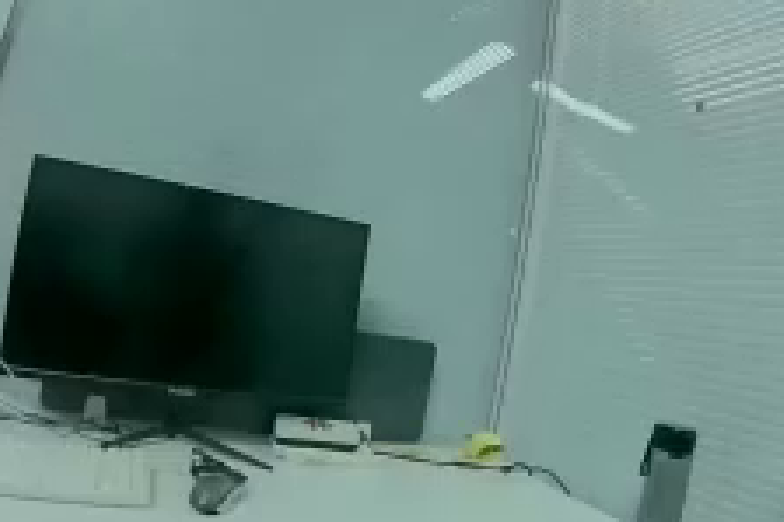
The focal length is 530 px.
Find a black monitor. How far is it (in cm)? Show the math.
Position in the image: (190, 296)
Edges: (14, 262), (357, 333)
Size in pixels = √((357 − 14)² + (333 − 262)²) = 350 px
Actual size ≈ 61.6 cm
Distance = focal length × actual size / size in pixels = 530 × 61.6 / 350 = 93.3 cm
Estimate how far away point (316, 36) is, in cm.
110.0
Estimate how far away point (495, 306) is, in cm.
133.2
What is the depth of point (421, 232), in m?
1.232
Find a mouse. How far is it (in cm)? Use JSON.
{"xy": [211, 492], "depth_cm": 67.3}
